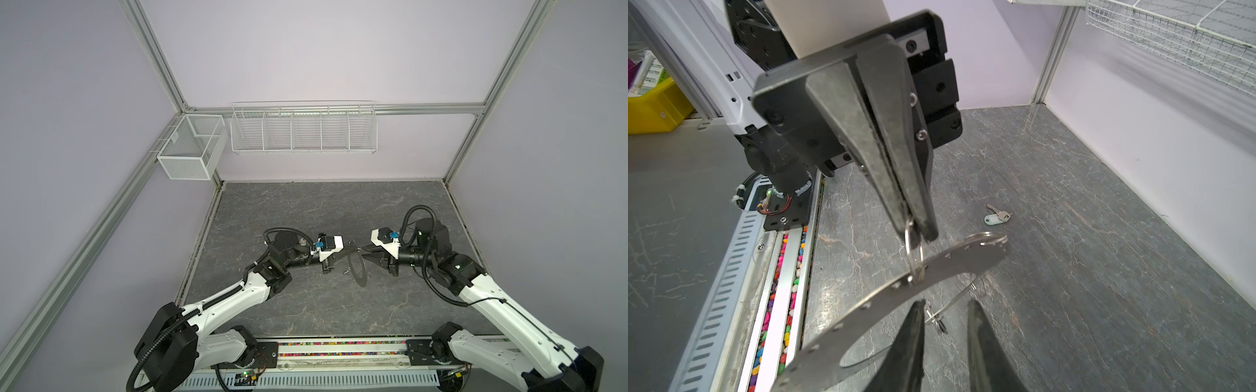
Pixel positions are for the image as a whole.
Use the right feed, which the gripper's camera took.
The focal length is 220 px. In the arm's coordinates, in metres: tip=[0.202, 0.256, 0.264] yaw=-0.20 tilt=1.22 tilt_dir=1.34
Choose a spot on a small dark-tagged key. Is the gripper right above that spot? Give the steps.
Small dark-tagged key: at (938, 322)
Going straight down, the gripper lands at: (928, 377)
Offset right in the image ≈ 0.013 m
Offset up in the image ≈ 0.058 m
Image right, in the arm's axes = (cos(yaw), sin(yaw)) = (cos(-0.20), sin(-0.20)) = (0.980, -0.199)
Image up, in the arm's axes = (-sin(yaw), cos(yaw)) = (0.199, 0.980)
Move = offset right × image right + offset up × image up = 0.013 × (0.980, -0.199) + 0.058 × (0.199, 0.980) = (0.024, 0.054) m
New position = tip + move = (0.202, 0.256) + (0.024, 0.054) = (0.226, 0.310) m
Distance to move = √(0.024² + 0.054²) = 0.059 m
Lined up (within 0.02 m)? 0.059 ≥ 0.02, so no
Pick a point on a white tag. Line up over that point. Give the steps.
White tag: at (995, 218)
Going straight down, the gripper lands at: (928, 377)
Offset right in the image ≈ 0.126 m
Offset up in the image ≈ 0.237 m
Image right, in the arm's axes = (cos(yaw), sin(yaw)) = (cos(-0.20), sin(-0.20)) = (0.980, -0.199)
Image up, in the arm's axes = (-sin(yaw), cos(yaw)) = (0.199, 0.980)
Move = offset right × image right + offset up × image up = 0.126 × (0.980, -0.199) + 0.237 × (0.199, 0.980) = (0.171, 0.207) m
New position = tip + move = (0.202, 0.256) + (0.171, 0.207) = (0.373, 0.463) m
Distance to move = √(0.171² + 0.207²) = 0.268 m
Lined up before the move (within 0.02 m)? 0.268 ≥ 0.02, so no
